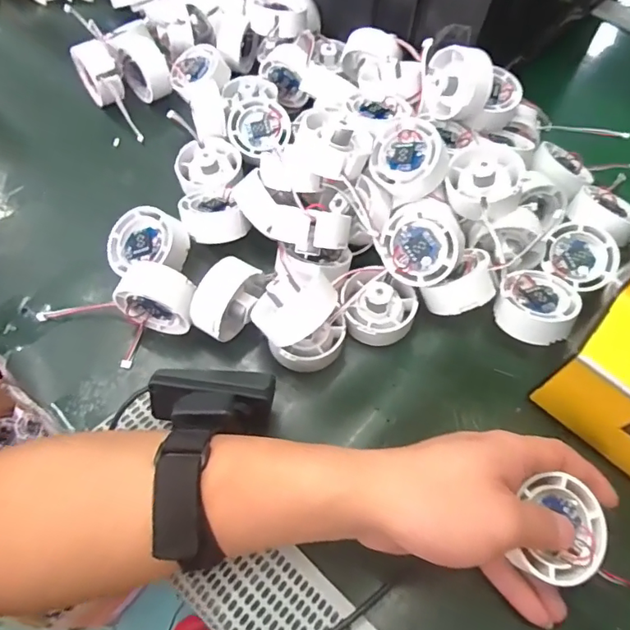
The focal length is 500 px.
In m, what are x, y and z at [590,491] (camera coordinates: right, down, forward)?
(0.151, 0.095, 0.279)

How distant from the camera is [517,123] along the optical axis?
411mm

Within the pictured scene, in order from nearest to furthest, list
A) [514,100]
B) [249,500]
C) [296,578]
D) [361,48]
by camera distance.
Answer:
[249,500] < [296,578] < [514,100] < [361,48]

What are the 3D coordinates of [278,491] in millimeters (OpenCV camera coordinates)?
(-17, 81, 241)

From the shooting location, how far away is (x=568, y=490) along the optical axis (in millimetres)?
280

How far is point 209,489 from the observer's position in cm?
24.7

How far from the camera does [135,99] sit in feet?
1.546

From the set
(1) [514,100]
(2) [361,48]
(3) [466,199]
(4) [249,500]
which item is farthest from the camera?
(2) [361,48]

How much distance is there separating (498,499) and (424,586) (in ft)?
0.307

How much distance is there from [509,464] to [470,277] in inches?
5.39

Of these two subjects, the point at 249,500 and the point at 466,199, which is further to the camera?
the point at 466,199

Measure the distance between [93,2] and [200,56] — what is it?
0.208 metres

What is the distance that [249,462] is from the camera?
0.252 meters

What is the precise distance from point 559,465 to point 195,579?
0.680 ft

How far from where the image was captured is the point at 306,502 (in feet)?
0.785

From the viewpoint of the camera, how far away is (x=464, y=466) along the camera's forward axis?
0.244 metres

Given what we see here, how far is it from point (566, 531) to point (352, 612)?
12.0 cm

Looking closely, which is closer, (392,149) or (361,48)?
(392,149)

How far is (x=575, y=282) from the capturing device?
366 millimetres

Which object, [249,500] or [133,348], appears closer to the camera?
[249,500]

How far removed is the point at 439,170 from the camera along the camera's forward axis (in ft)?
1.152

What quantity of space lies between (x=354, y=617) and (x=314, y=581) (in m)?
0.027

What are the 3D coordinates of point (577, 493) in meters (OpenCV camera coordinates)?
(0.143, 0.096, 0.279)
